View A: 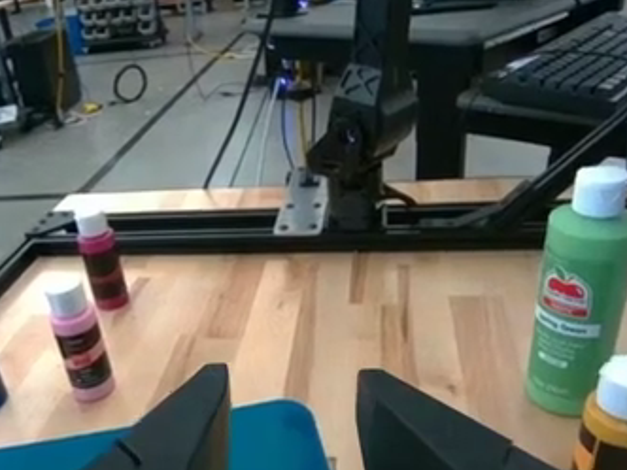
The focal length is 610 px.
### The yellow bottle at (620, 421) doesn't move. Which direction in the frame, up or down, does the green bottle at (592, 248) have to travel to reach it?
down

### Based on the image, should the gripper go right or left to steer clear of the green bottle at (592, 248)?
left

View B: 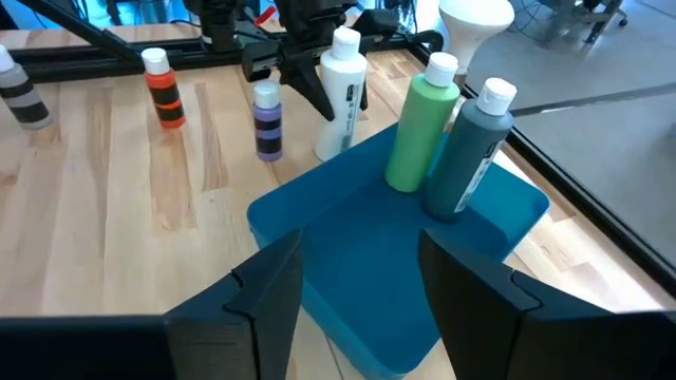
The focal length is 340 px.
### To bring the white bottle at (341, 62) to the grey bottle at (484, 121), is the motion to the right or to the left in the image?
right

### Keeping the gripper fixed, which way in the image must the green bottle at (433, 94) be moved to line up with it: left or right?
left

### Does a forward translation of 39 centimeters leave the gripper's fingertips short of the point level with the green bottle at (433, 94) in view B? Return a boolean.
False

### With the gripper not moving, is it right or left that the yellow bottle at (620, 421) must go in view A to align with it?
left

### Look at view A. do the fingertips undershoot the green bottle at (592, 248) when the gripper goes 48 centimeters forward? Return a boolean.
False

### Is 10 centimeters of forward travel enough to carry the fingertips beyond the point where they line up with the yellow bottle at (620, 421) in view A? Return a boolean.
False

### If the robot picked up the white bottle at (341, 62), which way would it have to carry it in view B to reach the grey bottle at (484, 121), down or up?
down

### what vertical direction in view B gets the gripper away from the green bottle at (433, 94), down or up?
down

